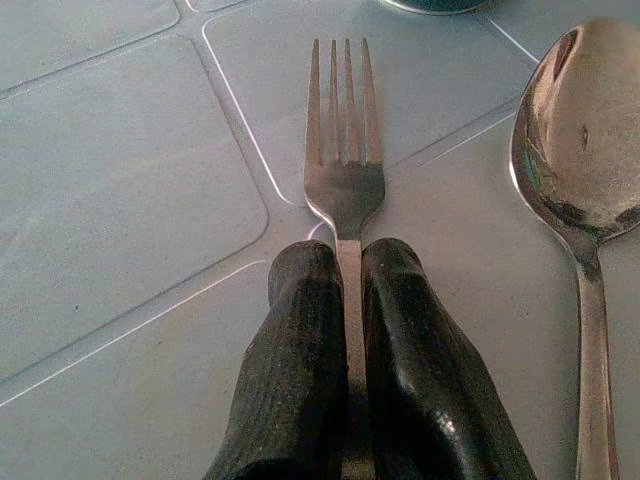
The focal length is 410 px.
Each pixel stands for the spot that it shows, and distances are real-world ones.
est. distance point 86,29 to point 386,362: 16.7cm
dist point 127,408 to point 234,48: 12.3cm
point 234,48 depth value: 14.8cm
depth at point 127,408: 9.3cm
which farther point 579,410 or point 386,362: point 579,410
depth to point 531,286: 10.7cm
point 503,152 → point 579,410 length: 7.7cm
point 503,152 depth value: 12.9cm
